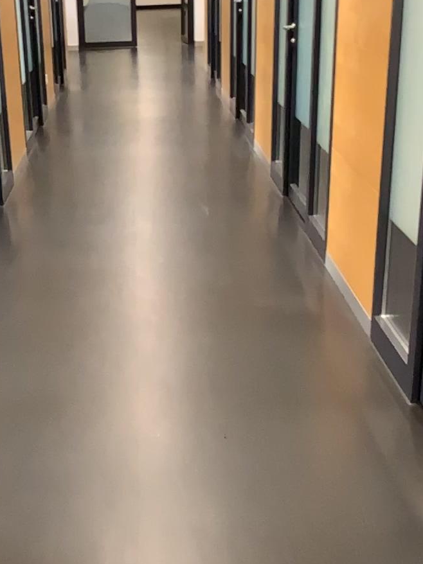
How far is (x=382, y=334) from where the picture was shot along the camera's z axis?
407 centimetres

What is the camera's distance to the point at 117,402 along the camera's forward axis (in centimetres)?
359

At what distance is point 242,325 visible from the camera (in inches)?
171

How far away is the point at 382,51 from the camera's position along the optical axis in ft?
12.7

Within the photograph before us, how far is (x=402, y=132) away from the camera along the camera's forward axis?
383 centimetres

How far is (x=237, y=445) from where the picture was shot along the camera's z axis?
328 centimetres

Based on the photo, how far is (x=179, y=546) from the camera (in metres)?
2.69

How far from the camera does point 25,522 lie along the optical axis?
9.20 feet
